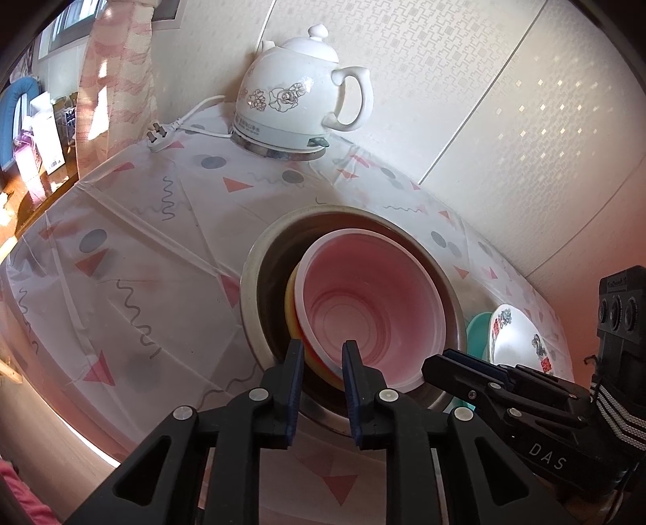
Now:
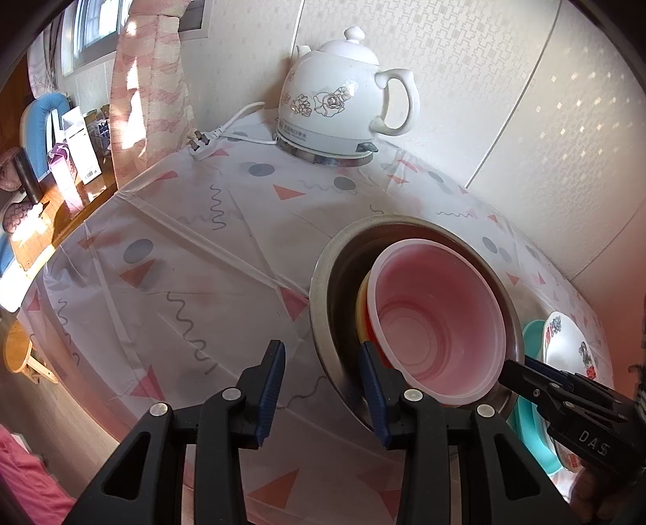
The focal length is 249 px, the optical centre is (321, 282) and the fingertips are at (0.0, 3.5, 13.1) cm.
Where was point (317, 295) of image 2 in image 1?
[248, 281]
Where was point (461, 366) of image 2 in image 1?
[397, 357]
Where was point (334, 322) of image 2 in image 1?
[267, 308]
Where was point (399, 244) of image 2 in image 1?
[336, 233]
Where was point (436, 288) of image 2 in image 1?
[373, 278]
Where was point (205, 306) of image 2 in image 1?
[151, 293]
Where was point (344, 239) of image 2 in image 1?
[279, 227]
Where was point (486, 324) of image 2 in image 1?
[426, 315]
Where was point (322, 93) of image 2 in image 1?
[278, 89]
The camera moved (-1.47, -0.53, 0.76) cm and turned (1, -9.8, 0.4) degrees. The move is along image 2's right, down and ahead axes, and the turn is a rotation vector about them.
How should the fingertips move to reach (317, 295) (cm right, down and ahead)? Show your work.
Same point in image 1: (248, 281)
Lens distortion: too large to triangulate
Estimated depth: about 13.3 cm
Right of the camera = (x - centre x) * depth / focal length = (317 - 321) * 13.3 / 249 = -0.2 cm
Down from the camera = (y - centre y) * depth / focal length = (295 - 282) * 13.3 / 249 = 0.7 cm
Offset = (right, down, depth) - fingertips = (-0.2, 0.7, 13.3) - (0.0, 3.5, 13.1) = (-0.2, -2.8, 0.2) cm
Between the fingers? no
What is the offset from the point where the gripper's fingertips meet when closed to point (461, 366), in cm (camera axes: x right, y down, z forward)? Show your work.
Same point in image 1: (397, 357)
Lens distortion: too large to triangulate
Estimated depth: about 15.8 cm
Right of the camera: about 10.6 cm
Down from the camera: about 6.3 cm
Offset = (right, down, depth) - fingertips = (10.6, 6.3, 15.8) - (0.0, 3.5, 13.1) = (10.6, 2.8, 2.7) cm
Between the fingers? no
